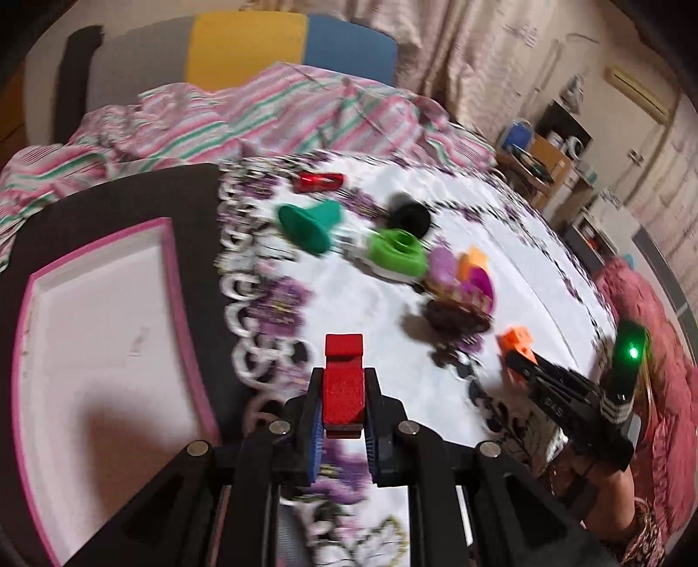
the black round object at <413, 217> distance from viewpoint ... 301 millimetres
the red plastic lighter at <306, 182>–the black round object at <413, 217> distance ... 144 millimetres
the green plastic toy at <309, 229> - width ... 53 millimetres
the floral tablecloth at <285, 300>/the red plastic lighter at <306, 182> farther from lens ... the red plastic lighter
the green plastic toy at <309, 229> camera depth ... 249 millimetres
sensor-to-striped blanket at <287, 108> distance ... 517 millimetres
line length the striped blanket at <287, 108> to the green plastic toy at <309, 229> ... 498 millimetres
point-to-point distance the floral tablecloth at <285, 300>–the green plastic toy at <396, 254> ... 113 millimetres
